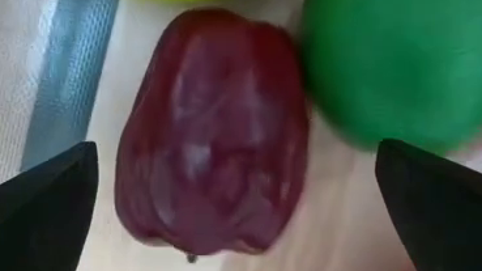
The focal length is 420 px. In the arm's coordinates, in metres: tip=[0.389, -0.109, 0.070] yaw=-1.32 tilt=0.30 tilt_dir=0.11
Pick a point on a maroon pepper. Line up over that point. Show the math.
Maroon pepper: at (214, 131)
Where the gripper would land: (229, 147)
Offset right in the image ~ -0.005 m
Offset up in the image ~ 0.005 m
Image right, in the arm's axes = (cos(yaw), sin(yaw)) = (cos(-1.32), sin(-1.32)) = (0.248, -0.969)
Image up, in the arm's axes = (-sin(yaw), cos(yaw)) = (0.969, 0.248)
Move = offset right * image right + offset up * image up = -0.005 * (0.248, -0.969) + 0.005 * (0.969, 0.248) = (0.004, 0.006) m
Target = tip + move = (0.389, -0.109) + (0.004, 0.006) = (0.393, -0.103) m
Length of the move = sqrt(0.004**2 + 0.006**2) = 0.007 m
Lined up before moving (within 0.02 m)? 0.007 < 0.02, so yes
